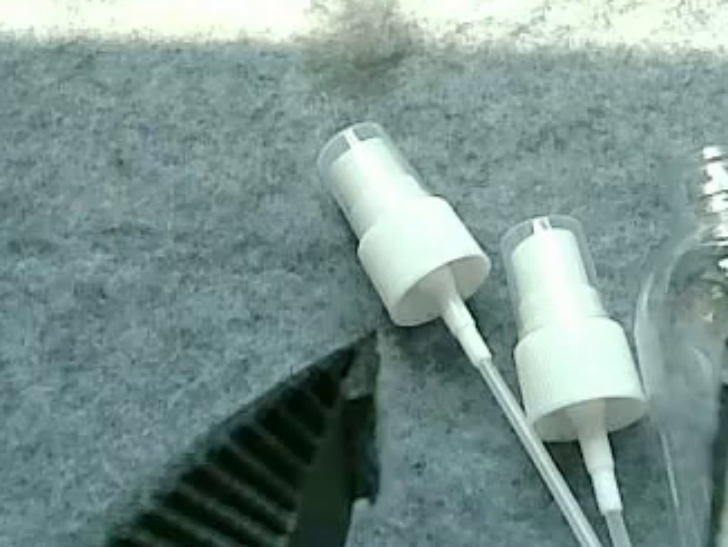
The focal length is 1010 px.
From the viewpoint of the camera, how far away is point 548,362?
0.608 feet

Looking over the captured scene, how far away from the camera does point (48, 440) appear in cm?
21.1

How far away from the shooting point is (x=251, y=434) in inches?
4.56

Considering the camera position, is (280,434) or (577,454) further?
(577,454)

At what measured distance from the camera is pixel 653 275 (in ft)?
0.620

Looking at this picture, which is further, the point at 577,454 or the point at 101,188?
the point at 101,188

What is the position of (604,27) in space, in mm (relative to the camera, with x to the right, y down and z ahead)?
(57, -58, 234)

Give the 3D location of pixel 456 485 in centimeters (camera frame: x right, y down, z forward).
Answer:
(1.8, 4.1, 19.7)

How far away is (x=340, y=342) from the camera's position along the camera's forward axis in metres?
0.211

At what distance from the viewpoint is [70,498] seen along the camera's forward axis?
20.6 cm

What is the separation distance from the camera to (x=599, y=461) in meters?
0.183

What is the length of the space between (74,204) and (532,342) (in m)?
0.111

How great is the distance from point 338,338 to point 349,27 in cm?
8.0

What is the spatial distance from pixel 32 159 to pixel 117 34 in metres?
0.038

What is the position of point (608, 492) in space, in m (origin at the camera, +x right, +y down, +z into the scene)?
(0.044, 0.039, 0.181)

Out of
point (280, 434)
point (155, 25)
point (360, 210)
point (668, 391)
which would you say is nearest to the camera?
point (280, 434)

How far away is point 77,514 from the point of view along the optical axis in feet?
0.671

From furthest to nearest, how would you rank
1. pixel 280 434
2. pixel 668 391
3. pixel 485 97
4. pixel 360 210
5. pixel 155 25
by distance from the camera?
1. pixel 155 25
2. pixel 485 97
3. pixel 360 210
4. pixel 668 391
5. pixel 280 434

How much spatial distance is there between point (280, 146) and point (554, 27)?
0.071 meters

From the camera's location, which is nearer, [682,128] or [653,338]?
[653,338]

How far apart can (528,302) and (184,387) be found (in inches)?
2.89

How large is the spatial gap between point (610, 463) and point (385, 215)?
0.064 meters

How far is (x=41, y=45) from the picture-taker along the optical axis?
0.253 meters
